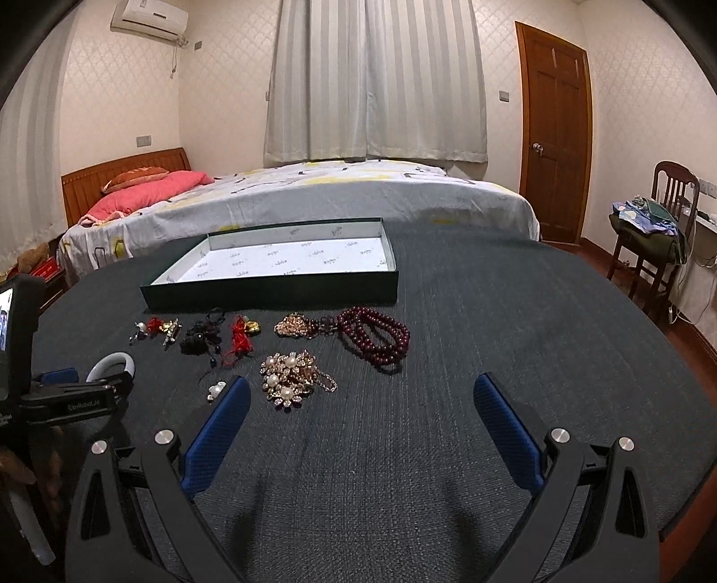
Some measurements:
Is it the surface at (306, 378) or the surface at (452, 310) that's farther from the camera?
The surface at (452, 310)
How far does the surface at (315, 84) lie from the point of view of this shot? No need to be exact. Say it as you would aloud.
One hundred fifty-one centimetres
Determine the distance from the surface at (580, 385) to the surface at (444, 236). No need to be exact. Say it as you would aloud.
Thirty-four centimetres
What distance is the surface at (580, 385) from the camera at? No need to be exact. Say it as you would aloud.
Seventeen centimetres
Work out which of the surface at (539, 322) and the surface at (300, 240) is closer to the camera.
The surface at (539, 322)
Tell me if the surface at (444, 236) is beyond 30 centimetres from the camera. (Y/N)
Y
What is the distance between the surface at (300, 240) and the surface at (315, 84), measured point to point? No need to be exact. Say it as you would aloud.
One hundred eighty-two centimetres
I'm wondering how far the surface at (306, 378) is from the surface at (452, 310). No need to be exact. Say it as you would aloud.
Sixteen centimetres
